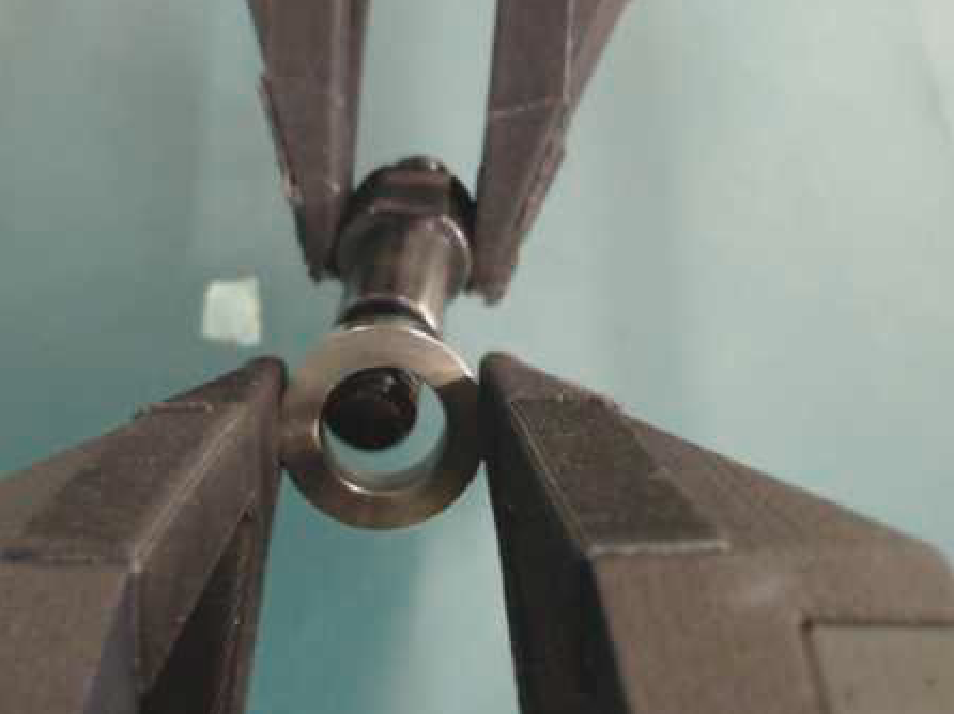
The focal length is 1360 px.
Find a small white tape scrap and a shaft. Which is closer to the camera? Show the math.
Small white tape scrap: pixel (234, 313), depth ≈ 27.2 cm
Shaft: pixel (401, 253), depth ≈ 16.2 cm
Comparison: 16.2 < 27.2
Closer to the camera: shaft
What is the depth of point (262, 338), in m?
0.27
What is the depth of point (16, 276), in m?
0.27
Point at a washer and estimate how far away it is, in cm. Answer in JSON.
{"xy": [379, 499], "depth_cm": 16.1}
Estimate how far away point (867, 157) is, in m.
0.34
